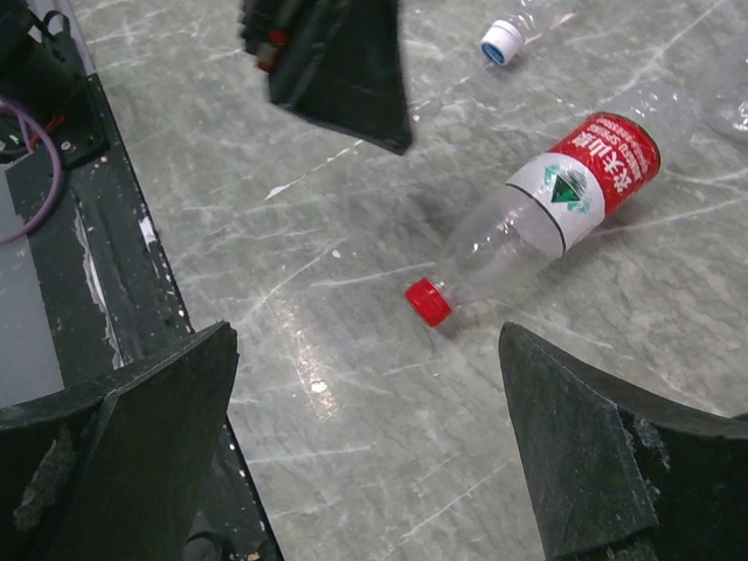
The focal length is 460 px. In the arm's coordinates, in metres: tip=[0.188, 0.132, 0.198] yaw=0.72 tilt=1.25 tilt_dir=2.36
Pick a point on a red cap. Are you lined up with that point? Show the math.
Red cap: at (433, 306)
Spot straight below the gripper: (429, 400)
Offset right in the image ≈ 0.008 m
Offset up in the image ≈ 0.055 m
Image right, in the arm's axes = (cos(yaw), sin(yaw)) = (cos(0.72), sin(0.72)) = (0.752, 0.659)
Image up, in the arm's axes = (-sin(yaw), cos(yaw)) = (-0.659, 0.752)
Move = offset right × image right + offset up × image up = 0.008 × (0.752, 0.659) + 0.055 × (-0.659, 0.752) = (-0.030, 0.047) m
New position = tip + move = (0.188, 0.132) + (-0.030, 0.047) = (0.158, 0.179) m
Length of the move = √((-0.030)² + 0.047²) = 0.056 m
Lined up (within 0.02 m)? 0.056 ≥ 0.02, so no
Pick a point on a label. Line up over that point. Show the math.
Label: at (605, 160)
Spot straight below the gripper: (429, 400)
Offset right in the image ≈ 0.124 m
Offset up in the image ≈ 0.140 m
Image right, in the arm's axes = (cos(yaw), sin(yaw)) = (cos(0.72), sin(0.72)) = (0.752, 0.659)
Image up, in the arm's axes = (-sin(yaw), cos(yaw)) = (-0.659, 0.752)
Move = offset right × image right + offset up × image up = 0.124 × (0.752, 0.659) + 0.140 × (-0.659, 0.752) = (0.001, 0.187) m
New position = tip + move = (0.188, 0.132) + (0.001, 0.187) = (0.189, 0.319) m
Length of the move = √(0.001² + 0.187²) = 0.187 m
Lined up before moving (within 0.02 m)? 0.187 ≥ 0.02, so no
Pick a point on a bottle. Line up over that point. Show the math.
Bottle: at (549, 205)
Spot straight below the gripper: (429, 400)
Offset right in the image ≈ 0.086 m
Offset up in the image ≈ 0.111 m
Image right, in the arm's axes = (cos(yaw), sin(yaw)) = (cos(0.72), sin(0.72)) = (0.752, 0.659)
Image up, in the arm's axes = (-sin(yaw), cos(yaw)) = (-0.659, 0.752)
Move = offset right × image right + offset up × image up = 0.086 × (0.752, 0.659) + 0.111 × (-0.659, 0.752) = (-0.008, 0.140) m
New position = tip + move = (0.188, 0.132) + (-0.008, 0.140) = (0.180, 0.272) m
Length of the move = √((-0.008)² + 0.140²) = 0.140 m
Lined up before moving (within 0.02 m)? 0.140 ≥ 0.02, so no
